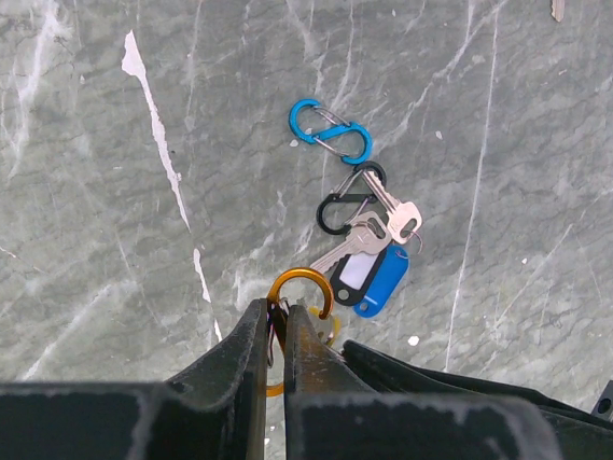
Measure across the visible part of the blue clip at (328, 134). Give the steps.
Actual size ≈ 2.0 cm
Edges: (323, 145), (339, 116)
Size in pixels = √((339 − 323)² + (145 − 116)²) = 33 px
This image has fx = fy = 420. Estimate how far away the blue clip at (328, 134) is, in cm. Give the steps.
Depth = focal length × actual size ÷ size in pixels = 420 × 2.0 ÷ 33 = 25.5 cm
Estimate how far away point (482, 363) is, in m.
0.291
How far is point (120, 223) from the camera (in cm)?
21.9
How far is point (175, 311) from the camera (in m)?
0.232
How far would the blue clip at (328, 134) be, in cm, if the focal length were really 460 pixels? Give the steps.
Depth = focal length × actual size ÷ size in pixels = 460 × 2.0 ÷ 33 = 27.9 cm
